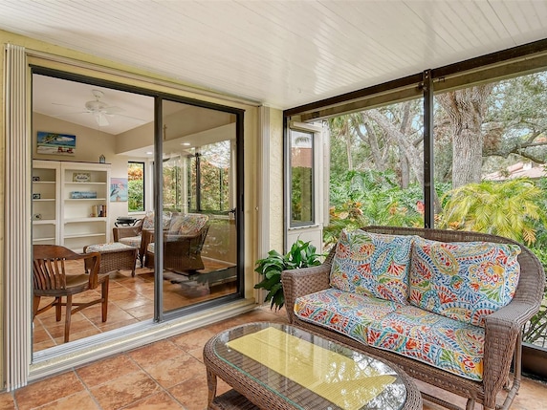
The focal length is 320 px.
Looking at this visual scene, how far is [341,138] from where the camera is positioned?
21.4ft

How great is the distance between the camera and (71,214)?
21.6 feet

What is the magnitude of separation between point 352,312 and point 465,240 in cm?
100

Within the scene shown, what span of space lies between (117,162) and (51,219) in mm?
1742

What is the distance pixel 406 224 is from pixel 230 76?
253 cm

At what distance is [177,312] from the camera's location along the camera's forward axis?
321 centimetres

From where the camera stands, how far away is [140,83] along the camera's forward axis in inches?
111

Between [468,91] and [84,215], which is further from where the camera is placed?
[84,215]

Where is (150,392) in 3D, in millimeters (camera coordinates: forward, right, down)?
(2137, -817, 1246)

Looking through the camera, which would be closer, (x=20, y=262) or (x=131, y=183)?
(x=20, y=262)

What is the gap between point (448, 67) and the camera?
2.64 meters

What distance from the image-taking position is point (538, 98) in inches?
98.7

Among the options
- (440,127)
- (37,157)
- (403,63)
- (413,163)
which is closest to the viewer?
(403,63)

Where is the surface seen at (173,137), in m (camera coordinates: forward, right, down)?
(3.20, -1.00, -0.68)

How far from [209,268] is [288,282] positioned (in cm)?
136

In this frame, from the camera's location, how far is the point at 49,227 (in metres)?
6.27

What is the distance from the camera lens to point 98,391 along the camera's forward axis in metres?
2.14

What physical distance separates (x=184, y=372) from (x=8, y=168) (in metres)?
1.85

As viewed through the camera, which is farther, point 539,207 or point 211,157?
point 211,157

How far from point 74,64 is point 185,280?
2.19 metres

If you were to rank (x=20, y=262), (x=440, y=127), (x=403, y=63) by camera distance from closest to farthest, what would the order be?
(x=20, y=262), (x=403, y=63), (x=440, y=127)

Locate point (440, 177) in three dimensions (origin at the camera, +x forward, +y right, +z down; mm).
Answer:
(3414, 1772, -295)

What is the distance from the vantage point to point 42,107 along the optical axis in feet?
18.5
